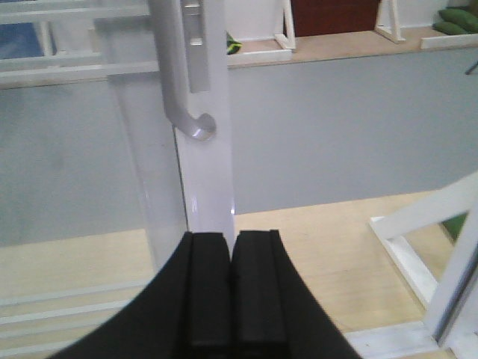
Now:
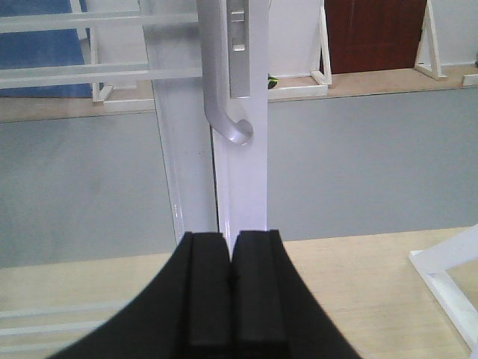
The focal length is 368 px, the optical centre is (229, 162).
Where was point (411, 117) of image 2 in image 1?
[371, 82]
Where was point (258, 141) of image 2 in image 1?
[221, 134]
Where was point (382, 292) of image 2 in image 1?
[344, 257]
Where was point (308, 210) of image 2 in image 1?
[274, 180]
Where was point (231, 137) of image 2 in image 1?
[193, 134]
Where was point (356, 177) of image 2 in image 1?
[320, 145]
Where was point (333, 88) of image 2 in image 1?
[297, 52]
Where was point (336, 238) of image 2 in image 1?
[301, 208]
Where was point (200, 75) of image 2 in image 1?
[157, 69]
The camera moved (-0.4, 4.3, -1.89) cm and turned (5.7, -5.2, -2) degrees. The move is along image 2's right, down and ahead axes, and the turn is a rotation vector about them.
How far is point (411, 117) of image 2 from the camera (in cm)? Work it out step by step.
In image 1: (371, 82)
Lens distortion: small
Without the rotation = (371, 82) rotated by (-5.7, 5.2, 2) degrees = (410, 123)
Disparity in y = 123 − 117 = 6 px, too small to triangulate
Depth by eye ≈ 241.8 cm
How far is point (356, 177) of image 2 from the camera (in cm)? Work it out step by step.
In image 1: (320, 145)
Lens distortion: small
Without the rotation = (320, 145) rotated by (-5.7, 5.2, 2) degrees = (356, 186)
Disparity in y = 186 − 177 = 9 px, too small to triangulate
Depth by eye ≈ 181.6 cm
